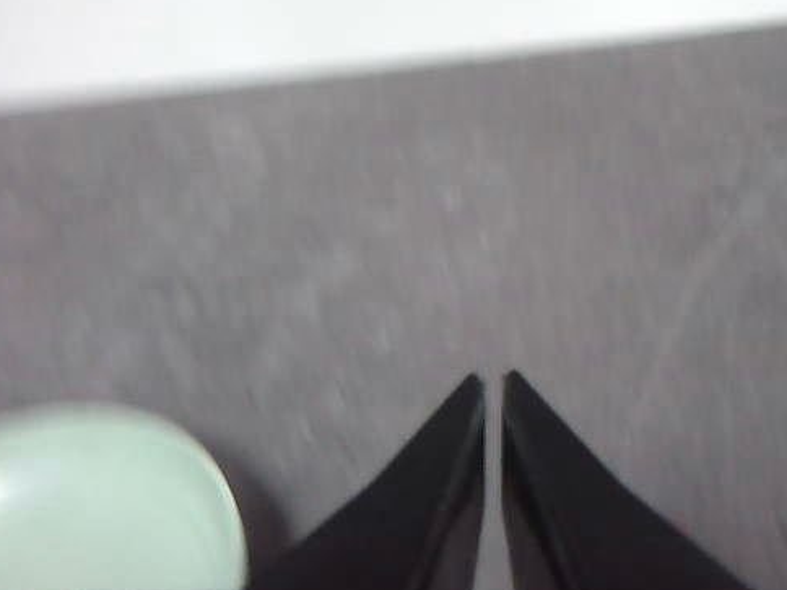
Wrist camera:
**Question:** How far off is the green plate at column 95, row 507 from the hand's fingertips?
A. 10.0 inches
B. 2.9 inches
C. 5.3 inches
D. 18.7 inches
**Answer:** A

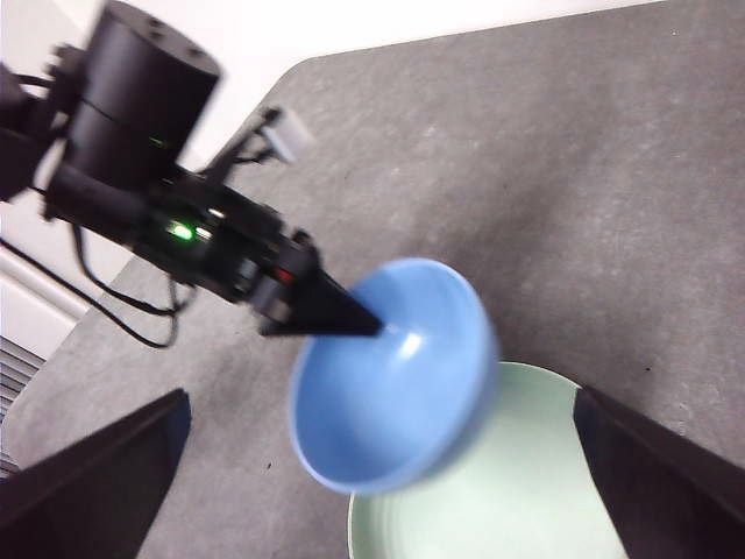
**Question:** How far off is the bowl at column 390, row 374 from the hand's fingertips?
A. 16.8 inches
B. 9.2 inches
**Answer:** B

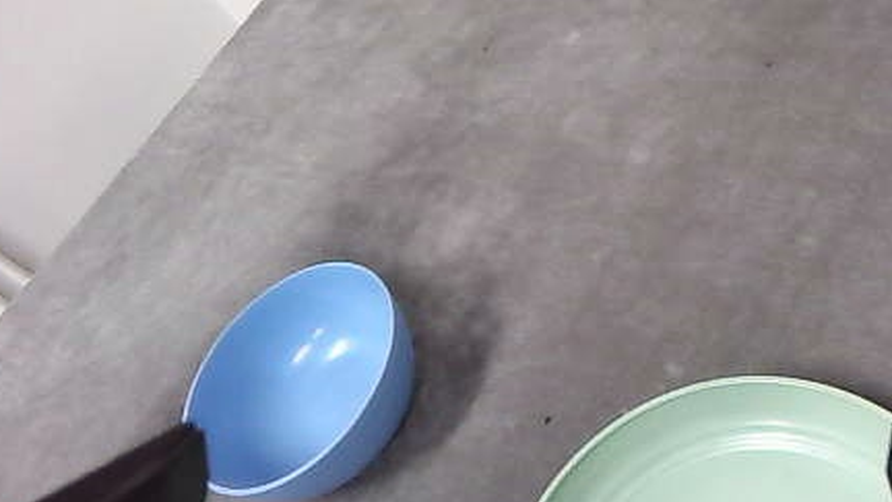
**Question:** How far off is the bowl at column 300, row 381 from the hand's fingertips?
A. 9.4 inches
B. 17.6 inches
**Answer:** B

